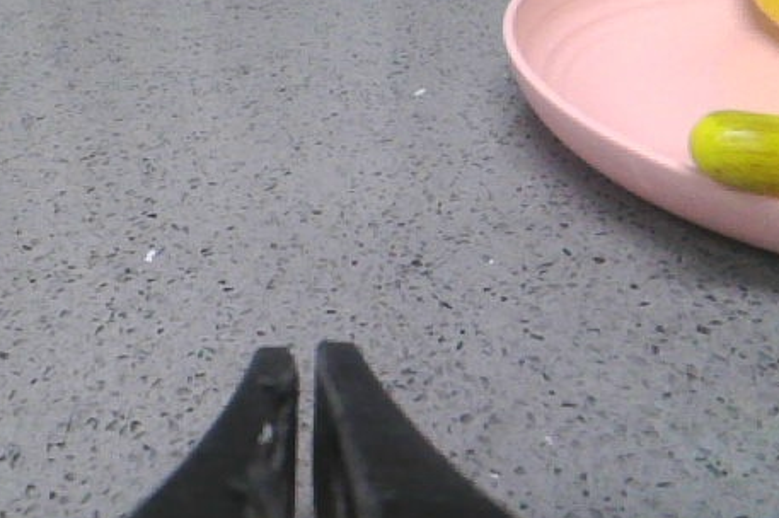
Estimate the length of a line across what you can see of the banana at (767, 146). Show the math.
Actual size ≈ 1.8 cm
Opposite edges: (767, 115), (767, 195)
Size in pixels = 195 - 115 = 80 px
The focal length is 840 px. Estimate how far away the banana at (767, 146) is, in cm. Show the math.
Depth = focal length × actual size / size in pixels = 840 × 1.8 / 80 = 18.9 cm
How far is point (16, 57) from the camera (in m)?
0.322
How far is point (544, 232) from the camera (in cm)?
22.3
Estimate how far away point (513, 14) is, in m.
0.272
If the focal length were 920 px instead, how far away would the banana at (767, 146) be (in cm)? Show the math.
Depth = focal length × actual size / size in pixels = 920 × 1.8 / 80 = 20.7 cm
